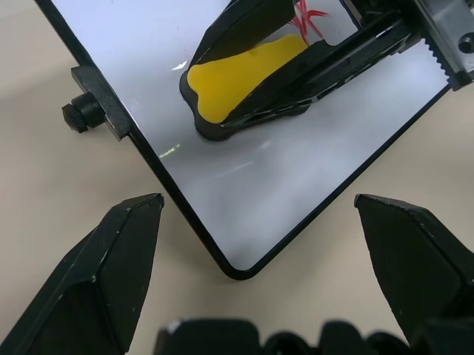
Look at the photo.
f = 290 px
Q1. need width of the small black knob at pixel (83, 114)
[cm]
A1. approximately 1.4 cm

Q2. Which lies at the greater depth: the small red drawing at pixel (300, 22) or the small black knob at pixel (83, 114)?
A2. the small red drawing

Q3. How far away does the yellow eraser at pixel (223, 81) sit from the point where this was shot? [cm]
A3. approximately 12.5 cm

